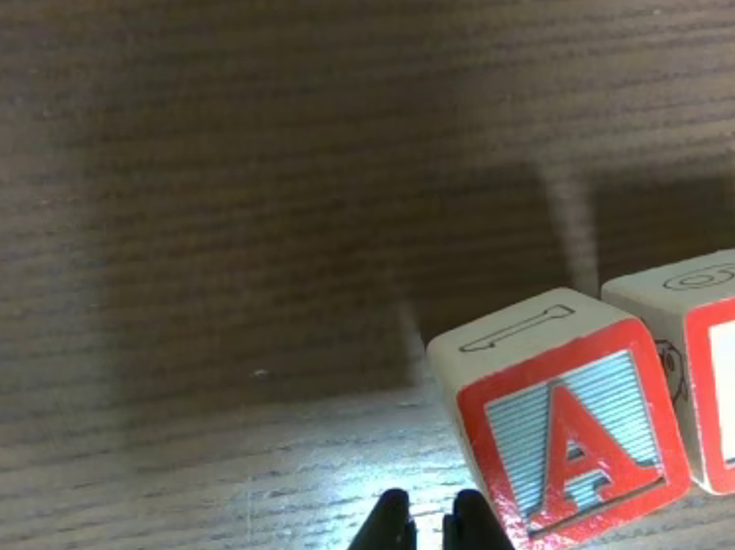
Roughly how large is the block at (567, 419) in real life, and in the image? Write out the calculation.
True size ≈ 3.9 cm
Endpoints: (523, 303), (609, 527)
Size in the image = sqrt((609 - 523)^2 + (527 - 303)^2) = 240 px
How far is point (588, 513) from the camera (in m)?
0.09
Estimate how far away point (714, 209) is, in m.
0.12
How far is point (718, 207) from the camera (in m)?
0.12
